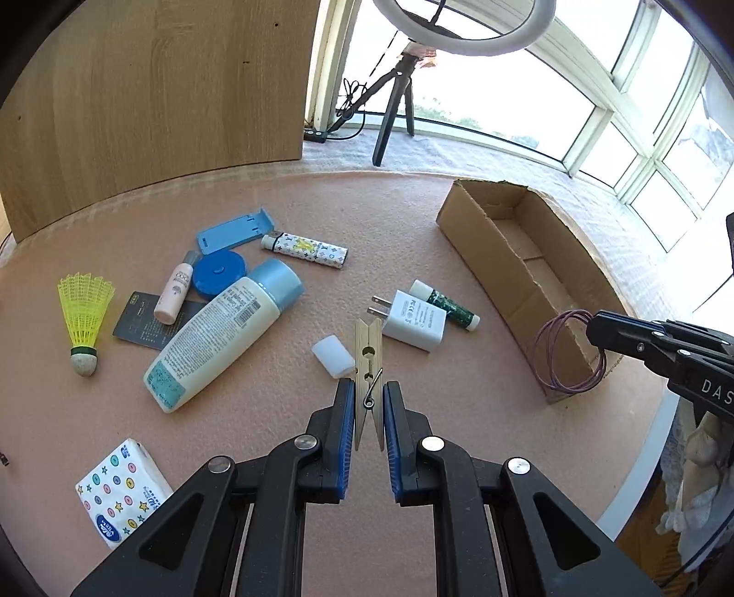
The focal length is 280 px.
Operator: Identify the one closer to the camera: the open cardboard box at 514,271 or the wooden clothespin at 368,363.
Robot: The wooden clothespin.
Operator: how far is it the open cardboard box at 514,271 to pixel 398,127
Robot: 17.0 inches.
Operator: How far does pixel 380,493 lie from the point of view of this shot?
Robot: 6.5 inches.
